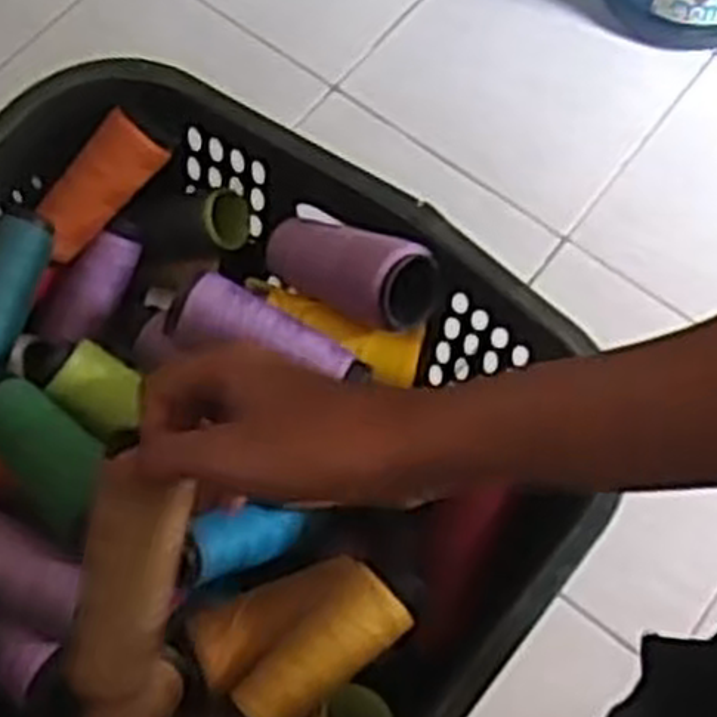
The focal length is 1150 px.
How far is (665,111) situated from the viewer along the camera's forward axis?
162.1cm

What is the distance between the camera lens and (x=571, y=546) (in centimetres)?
58.7

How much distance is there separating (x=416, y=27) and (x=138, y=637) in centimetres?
131.2

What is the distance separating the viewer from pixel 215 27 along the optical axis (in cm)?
159.2

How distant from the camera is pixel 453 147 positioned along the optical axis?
157.9 centimetres

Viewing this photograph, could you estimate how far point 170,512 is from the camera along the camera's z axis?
0.49m

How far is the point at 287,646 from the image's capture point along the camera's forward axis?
0.59 metres

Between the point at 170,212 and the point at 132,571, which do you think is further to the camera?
the point at 170,212

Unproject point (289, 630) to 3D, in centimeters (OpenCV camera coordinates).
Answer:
(-3.5, 13.7, 59.7)

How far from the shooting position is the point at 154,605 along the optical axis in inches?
19.65

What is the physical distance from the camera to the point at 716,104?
5.331 ft

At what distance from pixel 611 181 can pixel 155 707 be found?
46.61 inches

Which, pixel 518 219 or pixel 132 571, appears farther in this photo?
pixel 518 219

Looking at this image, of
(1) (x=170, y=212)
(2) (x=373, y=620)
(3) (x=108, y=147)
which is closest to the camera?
(2) (x=373, y=620)

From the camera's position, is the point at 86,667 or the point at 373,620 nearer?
the point at 86,667

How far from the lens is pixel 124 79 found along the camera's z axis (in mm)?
692

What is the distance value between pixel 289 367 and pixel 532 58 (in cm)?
130.0

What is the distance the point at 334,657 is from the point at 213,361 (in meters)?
0.18

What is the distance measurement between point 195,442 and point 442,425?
0.10 m

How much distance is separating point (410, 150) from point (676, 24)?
16.82 inches

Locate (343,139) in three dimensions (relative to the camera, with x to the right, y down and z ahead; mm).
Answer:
(-20, -306, 1589)

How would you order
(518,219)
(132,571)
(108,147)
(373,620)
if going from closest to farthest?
(132,571), (373,620), (108,147), (518,219)

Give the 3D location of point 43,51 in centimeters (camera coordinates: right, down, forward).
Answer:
(-42.8, -41.9, 153.9)
